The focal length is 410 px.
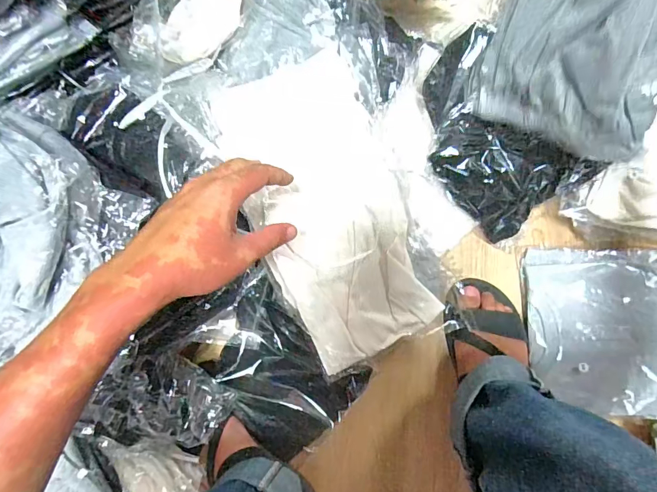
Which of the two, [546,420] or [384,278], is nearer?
[546,420]

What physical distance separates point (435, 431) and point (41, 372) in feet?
1.727

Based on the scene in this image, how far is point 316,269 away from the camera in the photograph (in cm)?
51.8

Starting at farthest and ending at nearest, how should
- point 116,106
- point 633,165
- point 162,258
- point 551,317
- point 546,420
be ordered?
point 551,317 > point 633,165 > point 116,106 > point 546,420 > point 162,258

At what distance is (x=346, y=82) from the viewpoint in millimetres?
489

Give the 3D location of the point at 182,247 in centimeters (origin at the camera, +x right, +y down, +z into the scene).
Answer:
(-10.4, 0.1, 29.0)

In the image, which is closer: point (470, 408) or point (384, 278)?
point (470, 408)

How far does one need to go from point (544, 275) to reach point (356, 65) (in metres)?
0.392

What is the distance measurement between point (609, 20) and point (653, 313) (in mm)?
389

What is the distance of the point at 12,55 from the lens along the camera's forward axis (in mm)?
489

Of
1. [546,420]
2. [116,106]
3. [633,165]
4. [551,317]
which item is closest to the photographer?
[546,420]

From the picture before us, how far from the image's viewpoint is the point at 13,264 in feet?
1.140

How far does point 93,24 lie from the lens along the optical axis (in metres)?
0.536

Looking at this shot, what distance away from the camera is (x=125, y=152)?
42.5 centimetres

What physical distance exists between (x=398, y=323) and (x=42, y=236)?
40.5cm

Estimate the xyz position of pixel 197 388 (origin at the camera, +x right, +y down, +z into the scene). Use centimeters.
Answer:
(-17.6, 19.2, 55.1)

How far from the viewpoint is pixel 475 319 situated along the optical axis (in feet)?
1.935

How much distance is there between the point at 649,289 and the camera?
555 mm

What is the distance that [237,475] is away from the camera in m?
0.501

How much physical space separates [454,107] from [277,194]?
26.6 centimetres

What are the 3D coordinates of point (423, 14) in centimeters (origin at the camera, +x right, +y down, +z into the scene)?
(13.5, -32.9, 58.3)

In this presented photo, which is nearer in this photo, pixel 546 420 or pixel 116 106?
pixel 546 420

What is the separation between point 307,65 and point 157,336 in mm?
366
